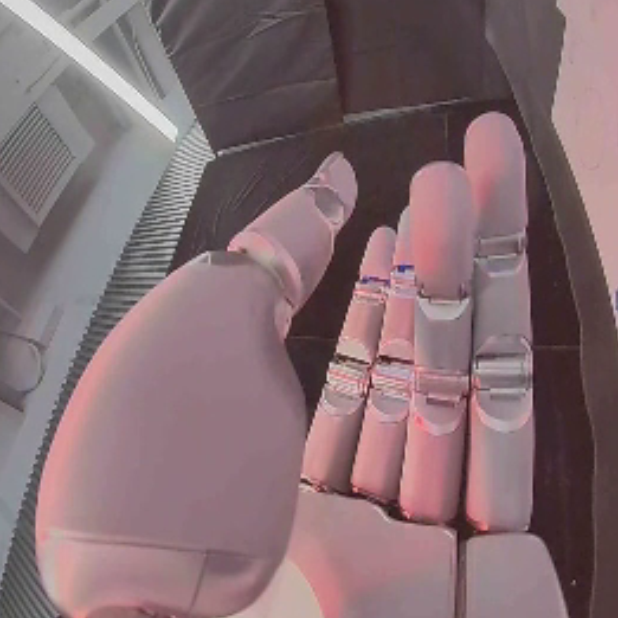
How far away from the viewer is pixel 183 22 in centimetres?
97.9

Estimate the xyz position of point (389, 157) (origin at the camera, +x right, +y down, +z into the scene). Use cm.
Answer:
(27.6, -41.0, 102.3)

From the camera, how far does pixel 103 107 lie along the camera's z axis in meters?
1.563

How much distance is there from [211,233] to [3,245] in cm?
110.8

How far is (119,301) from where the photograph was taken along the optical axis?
3.721 feet

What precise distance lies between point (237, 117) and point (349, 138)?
48.5cm

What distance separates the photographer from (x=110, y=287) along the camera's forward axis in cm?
120.5

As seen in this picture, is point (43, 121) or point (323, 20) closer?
point (323, 20)

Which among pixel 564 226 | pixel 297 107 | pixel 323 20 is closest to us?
pixel 564 226

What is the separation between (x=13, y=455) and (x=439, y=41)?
2107 mm

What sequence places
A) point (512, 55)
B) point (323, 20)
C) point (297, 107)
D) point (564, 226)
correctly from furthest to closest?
point (297, 107) > point (323, 20) > point (512, 55) > point (564, 226)

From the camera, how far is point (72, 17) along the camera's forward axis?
4.224 ft

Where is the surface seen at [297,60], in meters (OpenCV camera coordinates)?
(-0.035, -0.733, 1.042)

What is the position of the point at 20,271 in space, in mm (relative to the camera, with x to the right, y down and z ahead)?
(-1430, -150, 1184)

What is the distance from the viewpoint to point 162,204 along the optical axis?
135.4cm

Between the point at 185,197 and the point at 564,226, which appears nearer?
the point at 564,226

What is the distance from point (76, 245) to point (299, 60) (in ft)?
4.321

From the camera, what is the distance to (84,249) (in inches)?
54.36

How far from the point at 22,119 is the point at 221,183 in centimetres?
109.2

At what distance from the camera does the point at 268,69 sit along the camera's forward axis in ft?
3.552

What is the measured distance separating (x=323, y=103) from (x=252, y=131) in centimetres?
32.9

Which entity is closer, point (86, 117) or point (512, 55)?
point (512, 55)

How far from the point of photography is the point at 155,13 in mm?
954
